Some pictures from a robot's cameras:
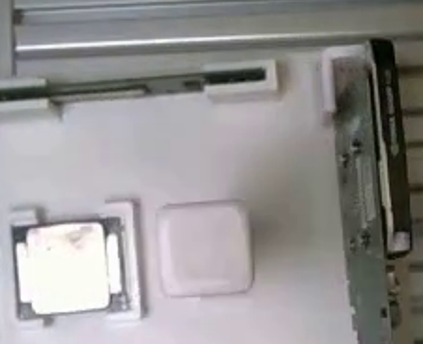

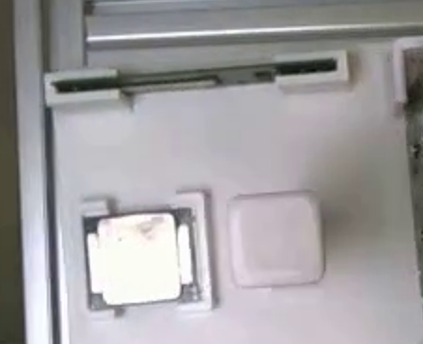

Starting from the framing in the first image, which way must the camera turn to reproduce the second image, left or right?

Left

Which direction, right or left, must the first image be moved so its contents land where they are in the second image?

Right

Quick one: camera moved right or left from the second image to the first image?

Right

